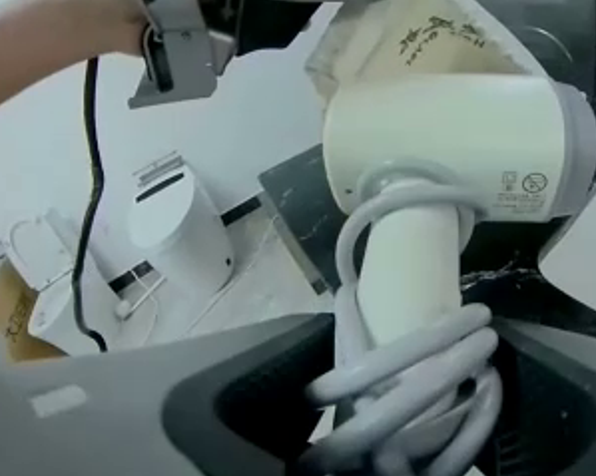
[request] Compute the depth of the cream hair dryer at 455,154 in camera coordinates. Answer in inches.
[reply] 3.8 inches.
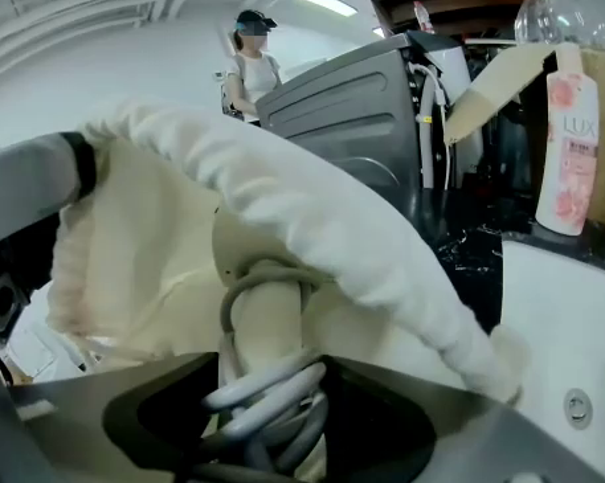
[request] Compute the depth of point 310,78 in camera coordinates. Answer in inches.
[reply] 17.9 inches.
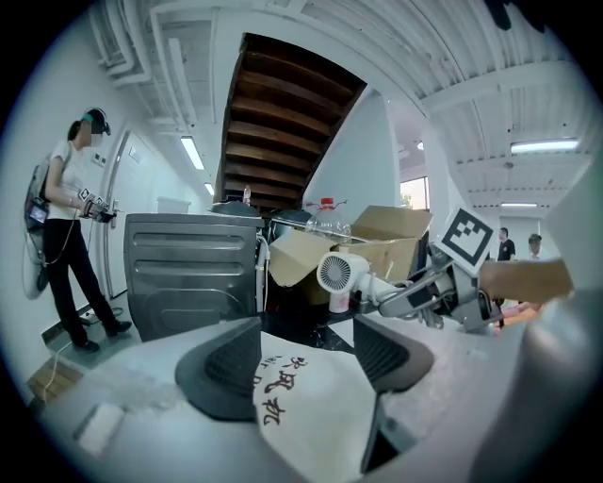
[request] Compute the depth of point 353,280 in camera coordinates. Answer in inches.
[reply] 8.3 inches.
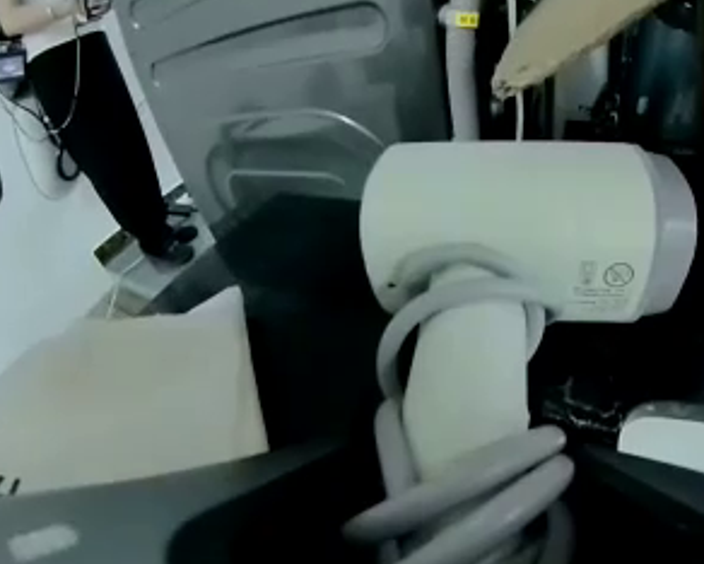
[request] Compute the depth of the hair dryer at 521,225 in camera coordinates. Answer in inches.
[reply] 3.9 inches.
